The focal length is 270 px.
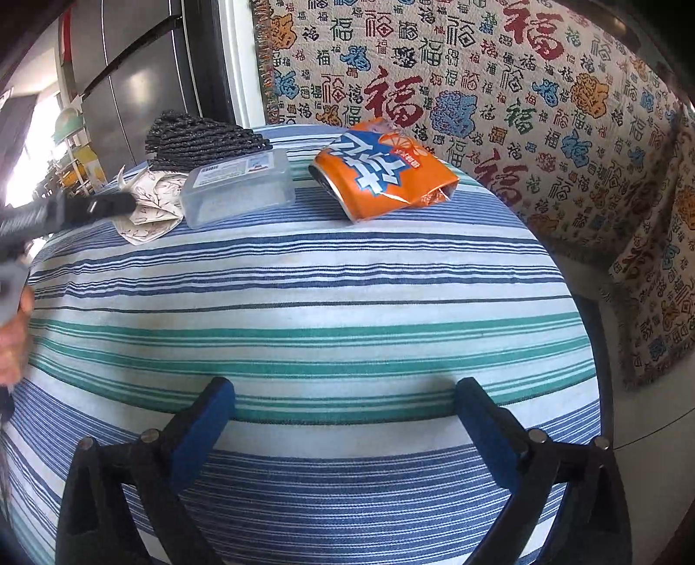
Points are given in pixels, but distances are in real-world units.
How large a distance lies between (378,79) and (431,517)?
0.59 metres

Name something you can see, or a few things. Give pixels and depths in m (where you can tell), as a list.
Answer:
- round worktop (330, 278): 0.151 m
- clear lidded plastic box (237, 189)

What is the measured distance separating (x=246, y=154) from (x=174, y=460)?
0.23 metres

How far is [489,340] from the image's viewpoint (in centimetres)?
12.6

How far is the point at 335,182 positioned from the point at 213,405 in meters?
0.13

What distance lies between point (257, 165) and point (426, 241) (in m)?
0.14

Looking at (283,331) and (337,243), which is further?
(337,243)

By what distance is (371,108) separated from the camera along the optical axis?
43.5cm

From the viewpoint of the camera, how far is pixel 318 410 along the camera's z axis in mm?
107

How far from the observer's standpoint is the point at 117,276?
157 millimetres

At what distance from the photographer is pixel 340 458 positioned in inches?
3.72

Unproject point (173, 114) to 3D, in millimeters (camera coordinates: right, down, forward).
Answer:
(-131, -144, 137)

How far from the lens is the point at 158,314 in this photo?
136 millimetres

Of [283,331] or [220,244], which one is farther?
[220,244]

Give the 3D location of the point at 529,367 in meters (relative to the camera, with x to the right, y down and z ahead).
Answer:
(0.101, 0.037, 0.115)

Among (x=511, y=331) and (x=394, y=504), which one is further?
(x=511, y=331)

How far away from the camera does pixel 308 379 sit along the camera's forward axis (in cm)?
11.6

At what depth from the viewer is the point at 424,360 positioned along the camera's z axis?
12.1 centimetres
